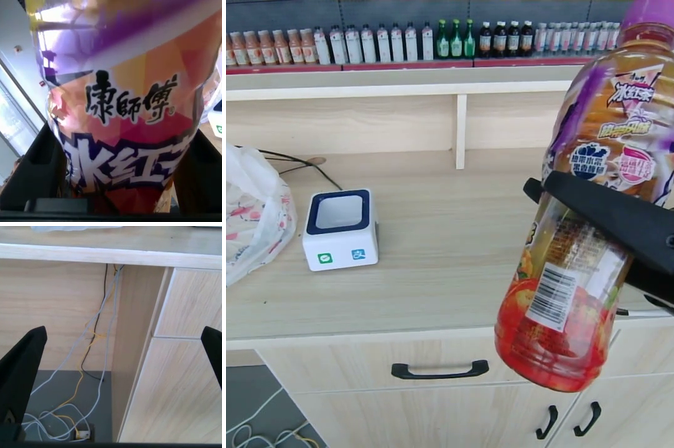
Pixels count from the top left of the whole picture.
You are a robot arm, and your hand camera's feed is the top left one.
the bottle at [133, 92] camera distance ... 5.9 centimeters
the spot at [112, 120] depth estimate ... 6.3 centimeters
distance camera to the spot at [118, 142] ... 6.7 centimeters
